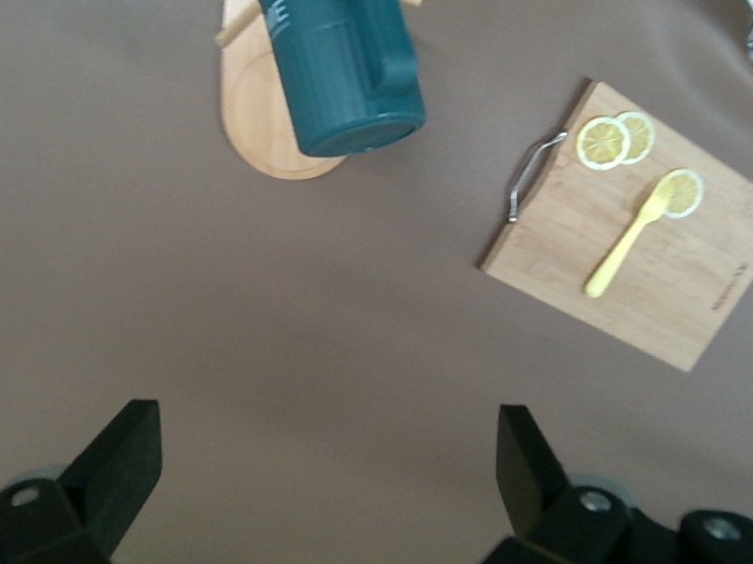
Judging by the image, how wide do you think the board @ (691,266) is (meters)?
0.235m.
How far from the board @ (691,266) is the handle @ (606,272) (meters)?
0.120m.
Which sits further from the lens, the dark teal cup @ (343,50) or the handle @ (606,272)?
The handle.
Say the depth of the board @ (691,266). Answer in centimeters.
68.6cm.
